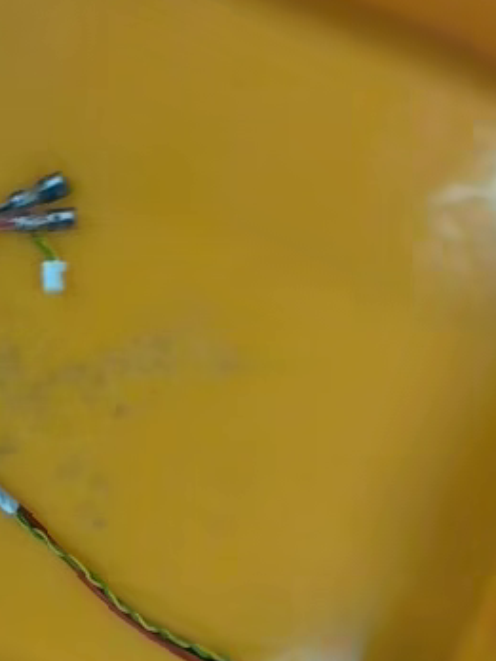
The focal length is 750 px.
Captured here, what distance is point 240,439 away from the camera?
0.744 ft

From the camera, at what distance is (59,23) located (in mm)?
199

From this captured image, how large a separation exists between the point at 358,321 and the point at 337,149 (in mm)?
50

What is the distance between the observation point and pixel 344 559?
23.8 cm

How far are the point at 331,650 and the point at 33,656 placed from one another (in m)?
0.096

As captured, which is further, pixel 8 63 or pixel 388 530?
pixel 388 530

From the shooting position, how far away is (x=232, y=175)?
0.697 ft

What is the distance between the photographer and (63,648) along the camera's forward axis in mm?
233

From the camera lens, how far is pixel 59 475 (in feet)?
0.729

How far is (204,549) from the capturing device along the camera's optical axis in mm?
232

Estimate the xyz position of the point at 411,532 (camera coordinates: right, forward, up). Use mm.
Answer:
(51, 239, -63)

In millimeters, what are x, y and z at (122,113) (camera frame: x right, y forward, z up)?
(-35, 206, 60)

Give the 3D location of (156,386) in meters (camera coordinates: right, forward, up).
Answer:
(-0.027, 0.221, -0.017)

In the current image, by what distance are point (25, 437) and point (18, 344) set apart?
2.8cm

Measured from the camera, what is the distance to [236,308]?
21.9cm

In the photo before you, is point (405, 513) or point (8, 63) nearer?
point (8, 63)

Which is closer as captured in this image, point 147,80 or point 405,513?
point 147,80

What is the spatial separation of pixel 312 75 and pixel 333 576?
0.496 feet

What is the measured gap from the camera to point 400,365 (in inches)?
8.99

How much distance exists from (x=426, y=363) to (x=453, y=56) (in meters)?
0.088

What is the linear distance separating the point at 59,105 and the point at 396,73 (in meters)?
0.094
